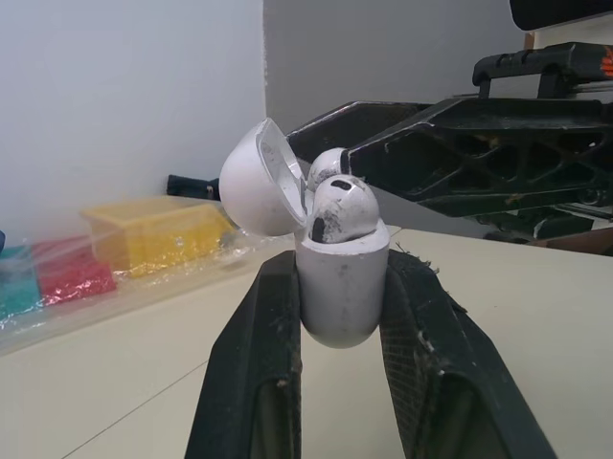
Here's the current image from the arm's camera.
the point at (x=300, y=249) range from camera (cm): 8
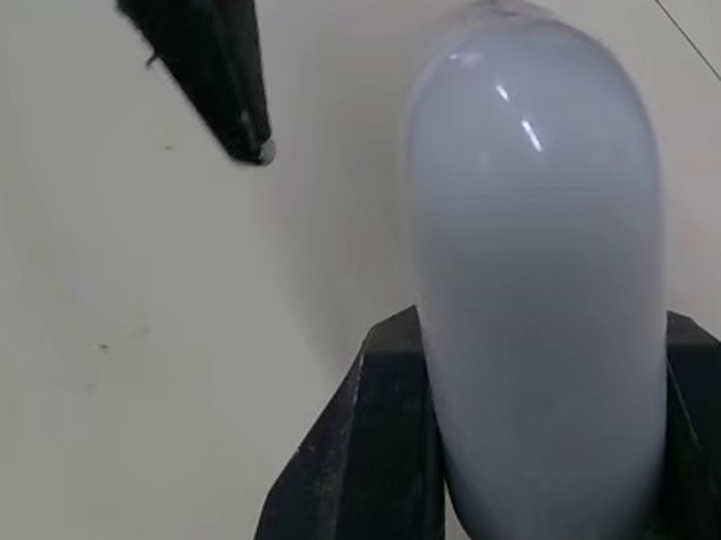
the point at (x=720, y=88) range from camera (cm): 26
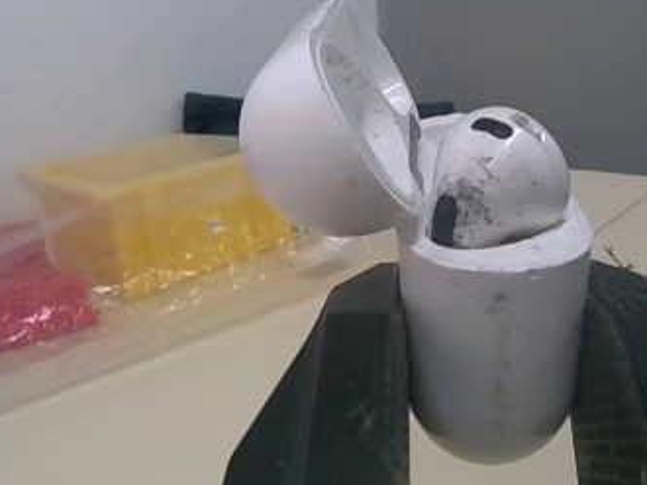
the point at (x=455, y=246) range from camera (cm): 7
